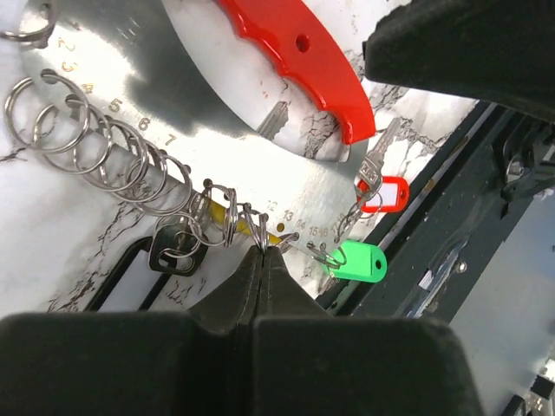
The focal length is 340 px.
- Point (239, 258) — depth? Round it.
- 16cm.
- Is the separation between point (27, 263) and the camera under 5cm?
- No.
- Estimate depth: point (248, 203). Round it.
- 14cm.
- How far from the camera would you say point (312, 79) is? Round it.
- 15cm.
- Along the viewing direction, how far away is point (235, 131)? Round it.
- 14cm.
